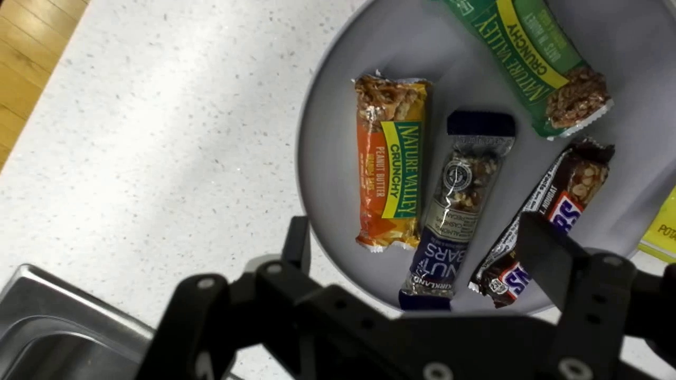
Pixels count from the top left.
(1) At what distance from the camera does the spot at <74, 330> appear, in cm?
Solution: 34.0 centimetres
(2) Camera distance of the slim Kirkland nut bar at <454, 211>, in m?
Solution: 0.267 metres
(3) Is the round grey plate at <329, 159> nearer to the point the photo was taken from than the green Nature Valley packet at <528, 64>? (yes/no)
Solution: No
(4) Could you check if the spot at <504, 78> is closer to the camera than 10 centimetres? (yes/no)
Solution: No
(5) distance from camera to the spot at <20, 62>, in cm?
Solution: 106.9 centimetres
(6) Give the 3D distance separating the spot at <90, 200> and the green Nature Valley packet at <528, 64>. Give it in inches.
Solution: 12.4 inches
